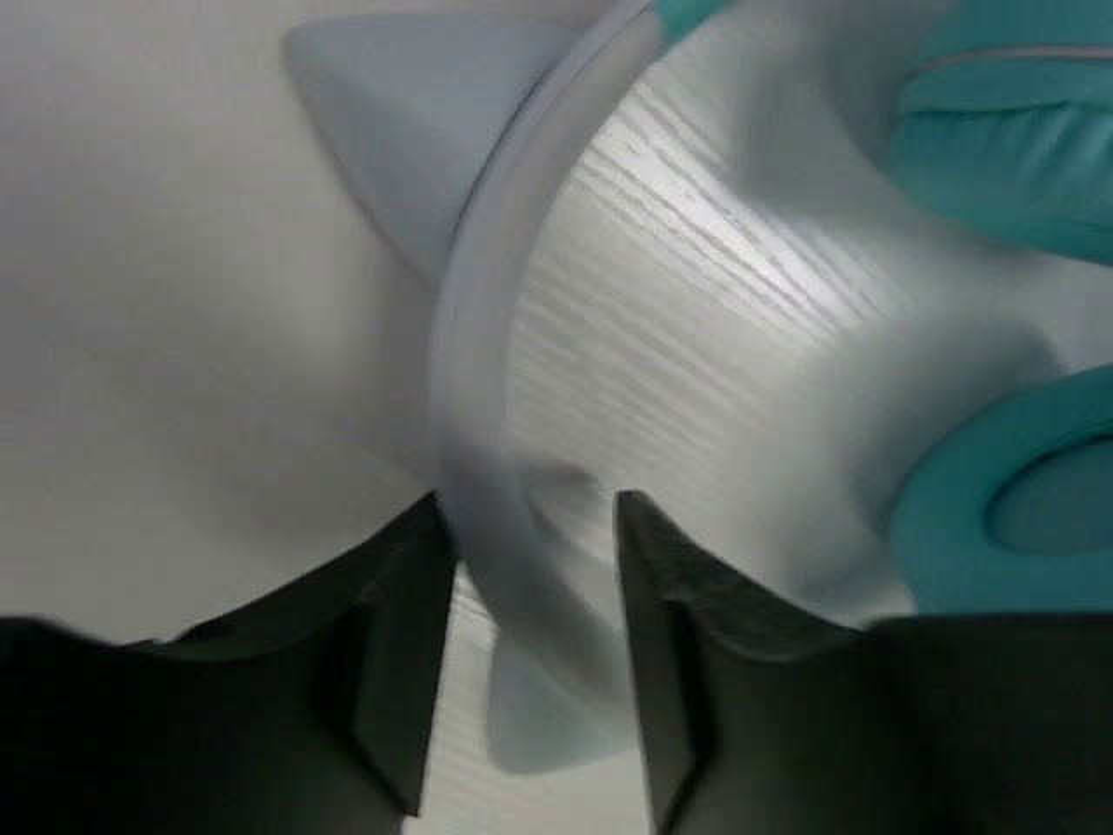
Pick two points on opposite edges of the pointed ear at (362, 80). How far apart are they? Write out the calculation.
Real span ≈ 3.9 cm
Edge pixels: (287, 39), (491, 152)
Span in the image = √((491 - 287)² + (152 - 39)²) = 233 px
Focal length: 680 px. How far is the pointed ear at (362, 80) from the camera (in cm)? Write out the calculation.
Distance = focal length × real span / span in the image = 680 × 3.9 / 233 = 11.4 cm
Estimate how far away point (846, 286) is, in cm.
15.4
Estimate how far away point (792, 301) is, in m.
0.152
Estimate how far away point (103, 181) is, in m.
0.116
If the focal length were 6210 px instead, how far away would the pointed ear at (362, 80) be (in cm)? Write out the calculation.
Distance = focal length × real span / span in the image = 6210 × 3.9 / 233 = 103.9 cm
